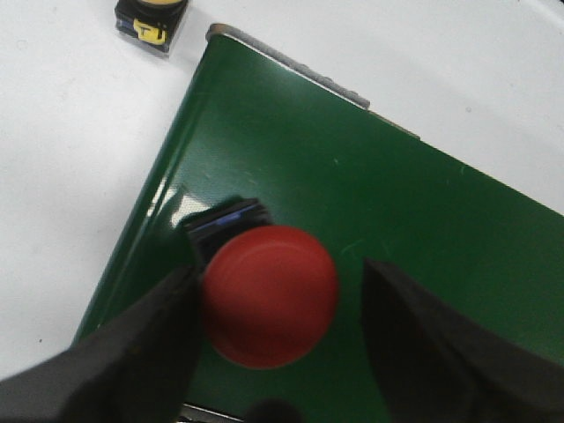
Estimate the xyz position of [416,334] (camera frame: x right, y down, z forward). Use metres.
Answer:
(0.027, 0.029, 0.089)

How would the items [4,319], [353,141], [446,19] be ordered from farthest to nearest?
[446,19], [4,319], [353,141]

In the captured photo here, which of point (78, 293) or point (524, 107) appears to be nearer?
point (78, 293)

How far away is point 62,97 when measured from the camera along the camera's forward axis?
0.24 m

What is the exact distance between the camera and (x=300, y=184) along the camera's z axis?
19.7 centimetres

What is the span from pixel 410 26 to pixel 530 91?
109 millimetres

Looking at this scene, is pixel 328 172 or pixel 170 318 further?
pixel 328 172

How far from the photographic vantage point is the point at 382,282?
109mm

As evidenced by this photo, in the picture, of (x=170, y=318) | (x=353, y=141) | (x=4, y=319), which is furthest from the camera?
(x=4, y=319)

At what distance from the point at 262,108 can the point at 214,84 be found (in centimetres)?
2.3

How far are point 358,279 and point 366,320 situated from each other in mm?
86

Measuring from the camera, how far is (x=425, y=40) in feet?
0.99

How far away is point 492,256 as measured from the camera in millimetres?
226

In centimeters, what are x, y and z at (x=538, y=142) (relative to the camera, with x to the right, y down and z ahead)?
(19.2, -3.7, 32.8)

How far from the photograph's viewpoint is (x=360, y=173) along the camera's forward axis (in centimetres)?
20.6

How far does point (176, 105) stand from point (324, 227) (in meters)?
0.12

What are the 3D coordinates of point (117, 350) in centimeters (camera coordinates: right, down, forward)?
(-2.9, 2.8, 7.6)

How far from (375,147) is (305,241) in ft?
0.35

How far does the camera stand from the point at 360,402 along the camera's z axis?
7.99 inches

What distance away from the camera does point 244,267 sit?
4.32 inches

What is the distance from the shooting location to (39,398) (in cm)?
6.1

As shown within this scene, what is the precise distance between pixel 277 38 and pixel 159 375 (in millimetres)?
228
